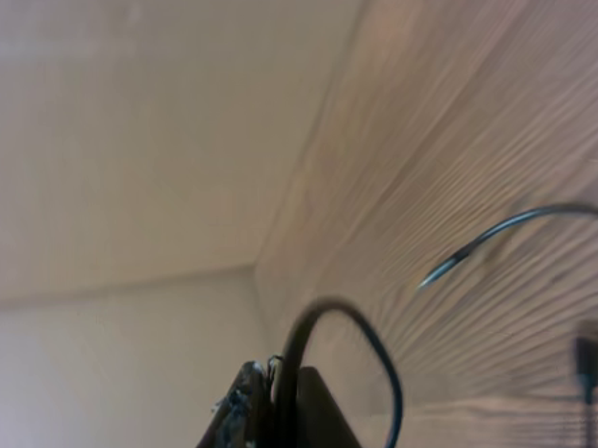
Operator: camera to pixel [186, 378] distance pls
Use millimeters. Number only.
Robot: 981
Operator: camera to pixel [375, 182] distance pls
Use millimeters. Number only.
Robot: 473
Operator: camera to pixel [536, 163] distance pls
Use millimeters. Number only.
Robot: 282
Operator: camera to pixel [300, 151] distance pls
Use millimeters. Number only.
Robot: 650
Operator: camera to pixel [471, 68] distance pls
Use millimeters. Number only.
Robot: 319
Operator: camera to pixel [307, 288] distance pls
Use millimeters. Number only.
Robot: 738
